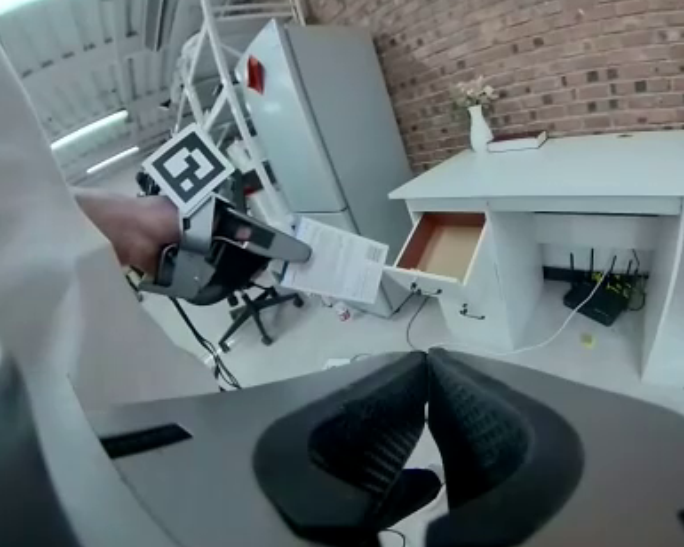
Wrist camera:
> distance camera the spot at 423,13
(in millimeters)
Approximately 914 mm
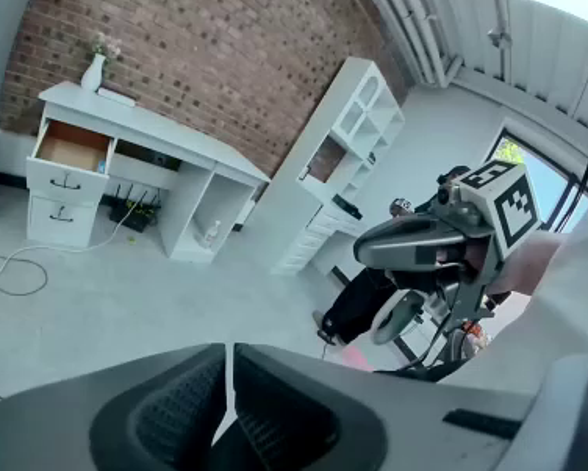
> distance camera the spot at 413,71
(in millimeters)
Approximately 2764 mm
